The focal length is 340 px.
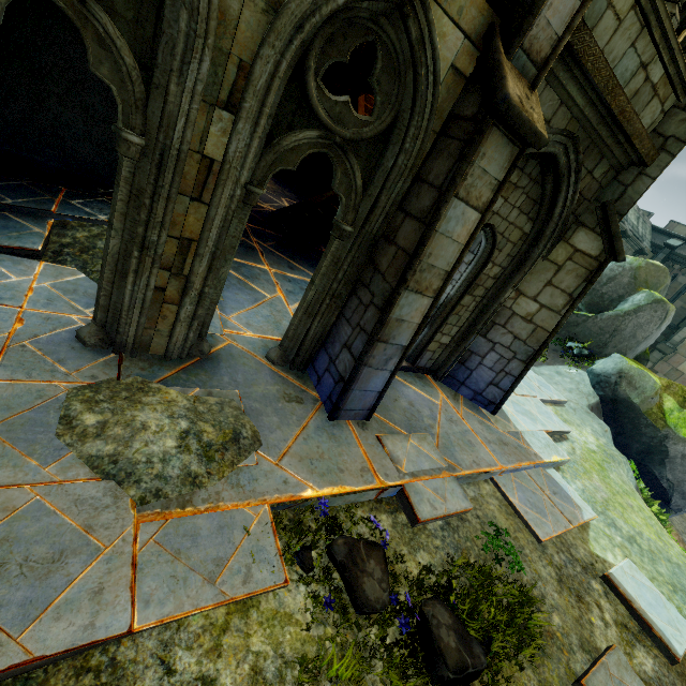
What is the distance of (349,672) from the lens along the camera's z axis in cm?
248

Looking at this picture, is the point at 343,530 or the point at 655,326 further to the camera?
the point at 655,326

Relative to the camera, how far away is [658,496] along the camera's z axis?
36.8ft

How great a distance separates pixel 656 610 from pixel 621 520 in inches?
84.2

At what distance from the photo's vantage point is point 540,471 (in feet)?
21.3

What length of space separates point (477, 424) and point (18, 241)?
24.7ft

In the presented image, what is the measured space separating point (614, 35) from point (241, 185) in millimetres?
4514

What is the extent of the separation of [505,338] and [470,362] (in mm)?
818

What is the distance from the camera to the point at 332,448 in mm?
4199

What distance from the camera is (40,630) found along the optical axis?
6.40 feet

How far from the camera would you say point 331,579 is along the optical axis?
3051mm

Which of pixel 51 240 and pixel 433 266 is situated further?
pixel 51 240

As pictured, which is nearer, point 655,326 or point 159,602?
point 159,602

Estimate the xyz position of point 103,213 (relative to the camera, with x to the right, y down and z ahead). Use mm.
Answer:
(-3839, -2070, 5496)

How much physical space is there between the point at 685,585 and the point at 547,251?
20.5ft

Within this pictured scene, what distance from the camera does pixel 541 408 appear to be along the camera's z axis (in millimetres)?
8984

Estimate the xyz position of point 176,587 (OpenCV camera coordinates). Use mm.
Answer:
(-1171, 1721, 2410)

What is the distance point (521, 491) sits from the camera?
5.66 metres

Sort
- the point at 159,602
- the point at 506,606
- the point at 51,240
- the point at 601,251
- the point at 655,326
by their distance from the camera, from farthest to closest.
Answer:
the point at 655,326 → the point at 601,251 → the point at 51,240 → the point at 506,606 → the point at 159,602

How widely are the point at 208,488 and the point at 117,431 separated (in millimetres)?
936

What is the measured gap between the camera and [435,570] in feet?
12.4

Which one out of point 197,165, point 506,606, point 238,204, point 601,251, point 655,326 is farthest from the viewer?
point 655,326

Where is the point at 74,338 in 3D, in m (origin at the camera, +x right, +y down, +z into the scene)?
(-2.92, -0.05, 3.73)
